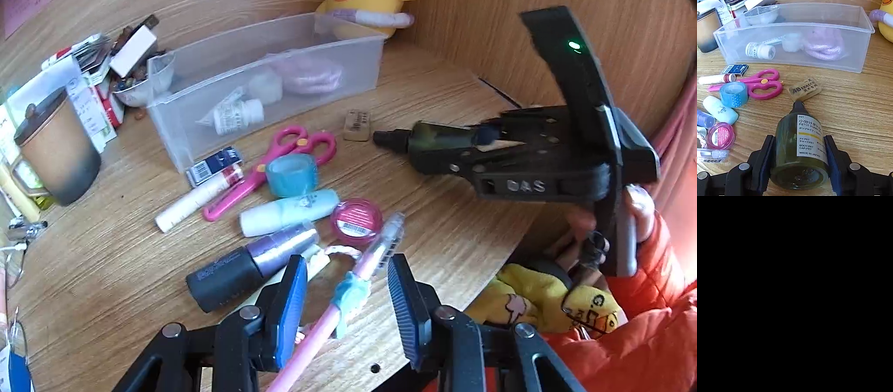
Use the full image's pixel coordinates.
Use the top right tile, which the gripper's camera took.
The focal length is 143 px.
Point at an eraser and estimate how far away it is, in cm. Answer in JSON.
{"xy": [805, 89], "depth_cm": 17.5}
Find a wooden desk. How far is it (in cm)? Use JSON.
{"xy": [881, 117], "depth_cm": 14.9}
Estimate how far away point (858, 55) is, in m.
0.177
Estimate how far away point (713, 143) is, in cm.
13.8
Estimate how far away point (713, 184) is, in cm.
6.3
